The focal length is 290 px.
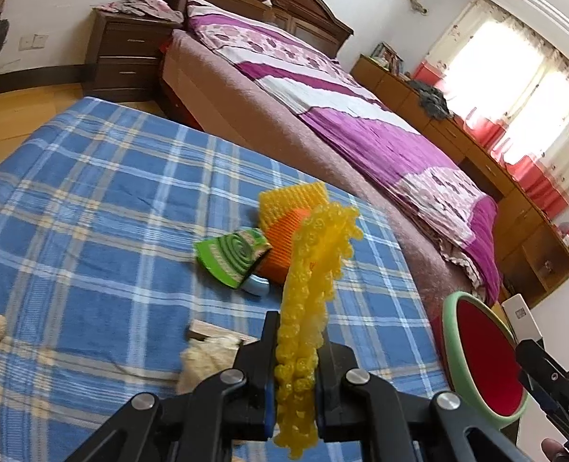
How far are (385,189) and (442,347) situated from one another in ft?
2.014

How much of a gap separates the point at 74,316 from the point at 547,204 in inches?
145.02

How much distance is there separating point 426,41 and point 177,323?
3939 mm

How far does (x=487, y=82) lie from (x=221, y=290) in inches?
141.75

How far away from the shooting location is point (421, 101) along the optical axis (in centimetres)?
267.5

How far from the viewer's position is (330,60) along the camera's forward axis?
2.341 m

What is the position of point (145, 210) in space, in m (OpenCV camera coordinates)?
(-0.138, -0.021, 0.267)

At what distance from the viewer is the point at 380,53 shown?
9.902 ft

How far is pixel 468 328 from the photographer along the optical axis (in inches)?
17.80

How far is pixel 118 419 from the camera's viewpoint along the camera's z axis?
50 millimetres

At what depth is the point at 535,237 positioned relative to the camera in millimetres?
1926

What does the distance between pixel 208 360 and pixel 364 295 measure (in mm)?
234

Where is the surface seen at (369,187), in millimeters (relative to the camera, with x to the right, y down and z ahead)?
(261, -136, 867)

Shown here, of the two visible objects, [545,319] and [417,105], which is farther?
[417,105]

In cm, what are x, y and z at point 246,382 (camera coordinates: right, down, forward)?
(-1.0, 4.0, 7.0)

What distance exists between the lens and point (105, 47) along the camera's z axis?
1062 mm

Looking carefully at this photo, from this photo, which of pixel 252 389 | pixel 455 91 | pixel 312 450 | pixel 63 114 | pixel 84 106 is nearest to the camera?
pixel 252 389

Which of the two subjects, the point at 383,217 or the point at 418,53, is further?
the point at 418,53

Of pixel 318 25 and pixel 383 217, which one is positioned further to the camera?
pixel 318 25

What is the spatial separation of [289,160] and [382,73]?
2772 millimetres

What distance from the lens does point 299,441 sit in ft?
0.245

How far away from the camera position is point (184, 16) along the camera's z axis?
1.324 m

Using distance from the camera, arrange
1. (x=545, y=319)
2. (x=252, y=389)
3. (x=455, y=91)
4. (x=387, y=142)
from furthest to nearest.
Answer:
1. (x=455, y=91)
2. (x=545, y=319)
3. (x=387, y=142)
4. (x=252, y=389)
